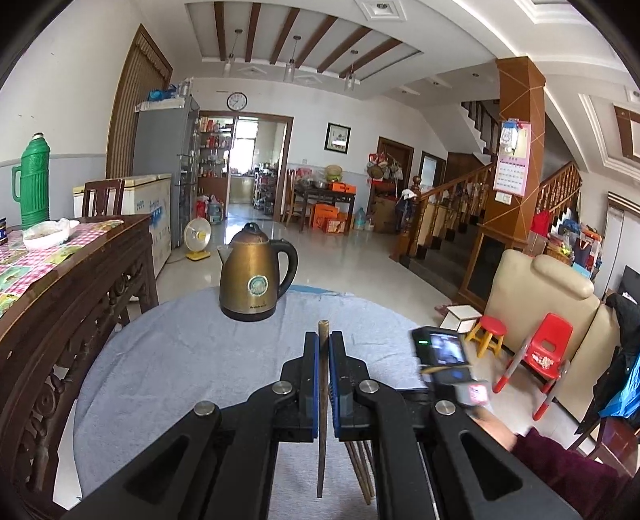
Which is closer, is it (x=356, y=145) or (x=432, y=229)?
(x=432, y=229)

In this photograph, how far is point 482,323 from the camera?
4.923 feet

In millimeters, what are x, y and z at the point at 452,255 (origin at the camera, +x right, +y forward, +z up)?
(1702, 2874, 82)

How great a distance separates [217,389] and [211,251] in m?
2.51

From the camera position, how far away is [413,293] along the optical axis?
7.948 feet

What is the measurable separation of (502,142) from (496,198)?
0.54 metres

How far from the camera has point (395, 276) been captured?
2.78 meters

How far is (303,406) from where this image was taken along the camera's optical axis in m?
0.07

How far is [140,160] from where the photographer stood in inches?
81.78

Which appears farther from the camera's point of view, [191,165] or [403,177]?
[403,177]

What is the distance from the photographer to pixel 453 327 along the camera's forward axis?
1.62 meters

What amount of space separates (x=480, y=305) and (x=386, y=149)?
4017mm

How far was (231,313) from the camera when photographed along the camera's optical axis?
0.59 meters

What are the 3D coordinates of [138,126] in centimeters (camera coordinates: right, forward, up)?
(-202.6, 192.5, 154.4)

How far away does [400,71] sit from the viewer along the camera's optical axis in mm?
2659

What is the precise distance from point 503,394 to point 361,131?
16.022 ft

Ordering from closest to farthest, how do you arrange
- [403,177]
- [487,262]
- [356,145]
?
1. [487,262]
2. [356,145]
3. [403,177]
